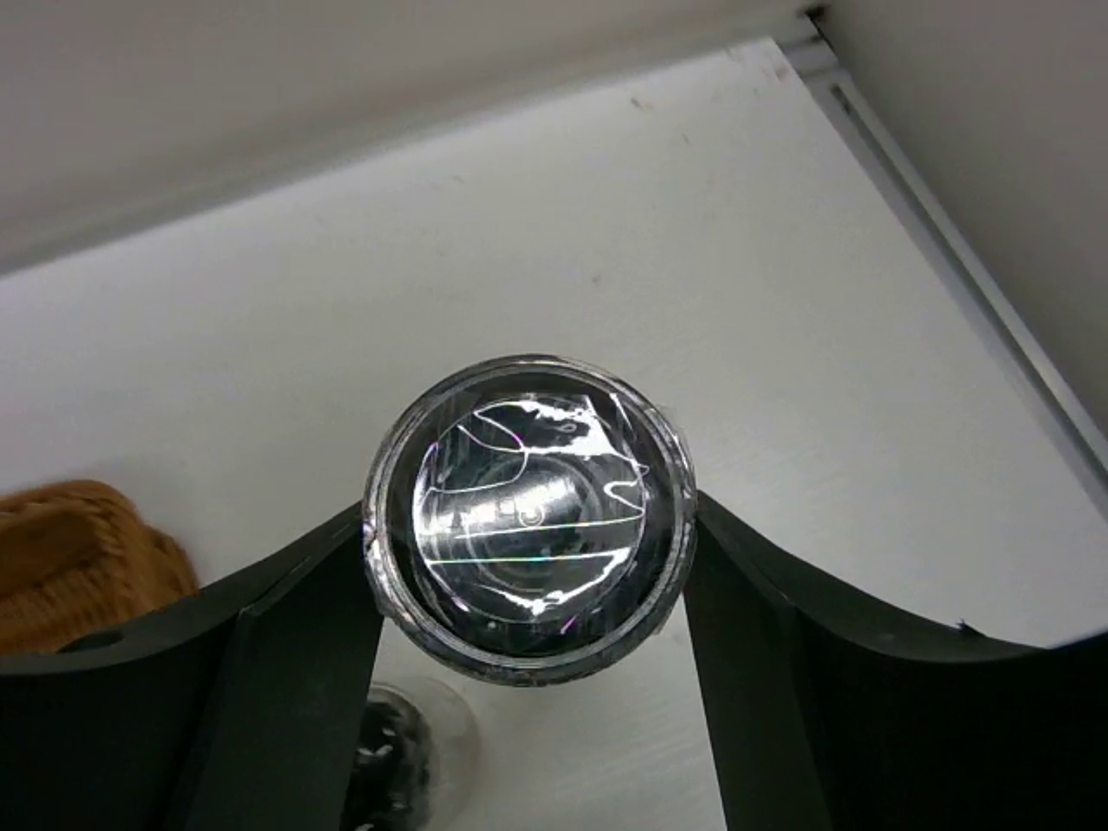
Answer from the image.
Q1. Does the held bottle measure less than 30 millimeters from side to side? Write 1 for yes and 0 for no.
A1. 0

